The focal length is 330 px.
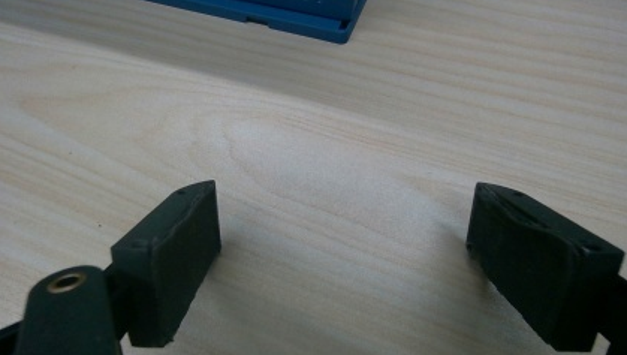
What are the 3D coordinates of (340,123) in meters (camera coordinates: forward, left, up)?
(0.132, -0.011, 0.022)

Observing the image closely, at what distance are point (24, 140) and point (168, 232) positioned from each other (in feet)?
0.361

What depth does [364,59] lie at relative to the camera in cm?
15.1

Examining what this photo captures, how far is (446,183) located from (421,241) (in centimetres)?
2.6

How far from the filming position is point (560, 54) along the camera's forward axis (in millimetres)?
152

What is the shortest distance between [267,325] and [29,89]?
148 millimetres

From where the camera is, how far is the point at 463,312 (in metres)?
0.096

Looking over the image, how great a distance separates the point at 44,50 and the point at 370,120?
0.523 feet

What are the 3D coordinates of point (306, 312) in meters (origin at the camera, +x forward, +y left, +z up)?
(0.097, 0.002, -0.040)

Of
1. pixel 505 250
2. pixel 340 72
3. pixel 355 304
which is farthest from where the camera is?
pixel 340 72

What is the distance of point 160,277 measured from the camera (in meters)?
0.063

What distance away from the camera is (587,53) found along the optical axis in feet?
0.502

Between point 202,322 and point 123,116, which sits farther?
point 123,116

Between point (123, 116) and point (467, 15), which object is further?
point (467, 15)

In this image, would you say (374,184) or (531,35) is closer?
(374,184)

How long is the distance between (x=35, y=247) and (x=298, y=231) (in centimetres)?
8.8

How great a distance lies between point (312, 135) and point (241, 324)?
0.236ft

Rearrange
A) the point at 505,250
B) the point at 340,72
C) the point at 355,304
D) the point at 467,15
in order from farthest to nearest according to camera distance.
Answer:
1. the point at 467,15
2. the point at 340,72
3. the point at 355,304
4. the point at 505,250

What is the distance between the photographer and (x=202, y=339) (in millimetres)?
93

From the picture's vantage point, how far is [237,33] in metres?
0.161

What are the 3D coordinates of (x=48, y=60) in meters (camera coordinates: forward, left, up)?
(0.152, 0.125, 0.055)

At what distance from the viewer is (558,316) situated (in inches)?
2.48

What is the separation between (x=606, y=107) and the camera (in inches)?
5.36
